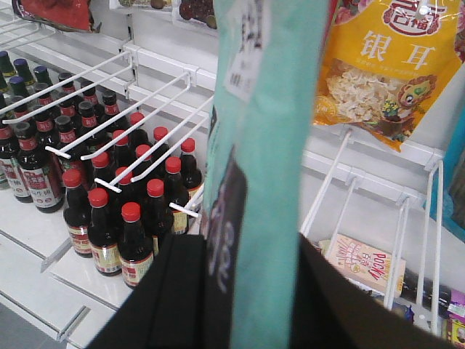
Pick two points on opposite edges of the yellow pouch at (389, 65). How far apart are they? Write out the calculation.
Actual size ≈ 16.7 cm
Edges: (325, 52), (450, 79)
Size in the image = √((450 − 325)² + (79 − 52)²) = 128 px
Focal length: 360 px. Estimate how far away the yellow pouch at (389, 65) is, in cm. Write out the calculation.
Distance = focal length × actual size ÷ size in the image = 360 × 16.7 ÷ 128 = 47.0 cm
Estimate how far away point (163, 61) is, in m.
0.700
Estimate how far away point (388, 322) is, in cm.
6.9
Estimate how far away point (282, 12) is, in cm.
6.8
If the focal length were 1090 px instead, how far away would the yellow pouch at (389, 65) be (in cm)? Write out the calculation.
Distance = focal length × actual size ÷ size in the image = 1090 × 16.7 ÷ 128 = 142.2 cm
